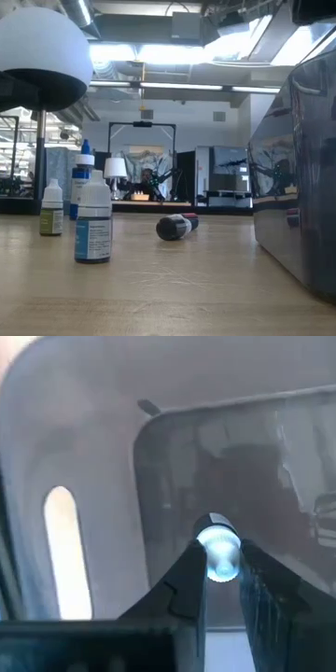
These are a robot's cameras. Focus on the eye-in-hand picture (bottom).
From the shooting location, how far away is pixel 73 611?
18.5cm

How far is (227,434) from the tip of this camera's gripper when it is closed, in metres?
0.07

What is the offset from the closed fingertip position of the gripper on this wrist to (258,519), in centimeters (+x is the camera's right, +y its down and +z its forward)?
(2.6, -1.1, 4.5)

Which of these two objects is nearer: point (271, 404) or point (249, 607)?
point (249, 607)

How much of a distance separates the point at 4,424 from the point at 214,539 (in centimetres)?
14.9

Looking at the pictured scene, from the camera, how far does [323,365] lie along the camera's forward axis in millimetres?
136

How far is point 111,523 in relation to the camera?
172mm

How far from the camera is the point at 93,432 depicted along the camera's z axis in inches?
6.64

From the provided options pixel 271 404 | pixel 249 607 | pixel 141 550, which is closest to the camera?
pixel 249 607

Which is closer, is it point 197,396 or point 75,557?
point 197,396

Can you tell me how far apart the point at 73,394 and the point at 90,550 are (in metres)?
0.09

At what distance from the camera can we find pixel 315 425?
0.459 ft

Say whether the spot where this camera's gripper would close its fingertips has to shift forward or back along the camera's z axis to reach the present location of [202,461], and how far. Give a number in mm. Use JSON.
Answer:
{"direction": "forward", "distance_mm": 49}

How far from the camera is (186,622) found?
0.05m

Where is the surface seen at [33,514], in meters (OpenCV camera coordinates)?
(-0.078, 0.006, 0.184)

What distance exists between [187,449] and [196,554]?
0.270 feet

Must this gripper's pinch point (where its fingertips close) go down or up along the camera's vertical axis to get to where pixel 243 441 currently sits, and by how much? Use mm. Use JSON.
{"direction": "up", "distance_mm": 50}

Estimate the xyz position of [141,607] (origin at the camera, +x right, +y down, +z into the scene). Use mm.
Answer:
(-5, 21, 62)

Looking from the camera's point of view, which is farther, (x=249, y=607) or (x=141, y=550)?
(x=141, y=550)

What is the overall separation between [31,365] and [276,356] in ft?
0.43

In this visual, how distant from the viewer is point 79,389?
0.553 feet

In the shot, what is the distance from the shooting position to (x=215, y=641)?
16.6 centimetres

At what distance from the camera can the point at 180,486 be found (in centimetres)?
16.1

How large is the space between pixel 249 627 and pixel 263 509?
7.8 cm

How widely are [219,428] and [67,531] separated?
10.1 centimetres

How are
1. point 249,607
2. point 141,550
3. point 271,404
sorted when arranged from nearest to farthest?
1. point 249,607
2. point 271,404
3. point 141,550

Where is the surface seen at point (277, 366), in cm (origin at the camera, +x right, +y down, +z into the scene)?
(5.2, -6.6, 14.1)
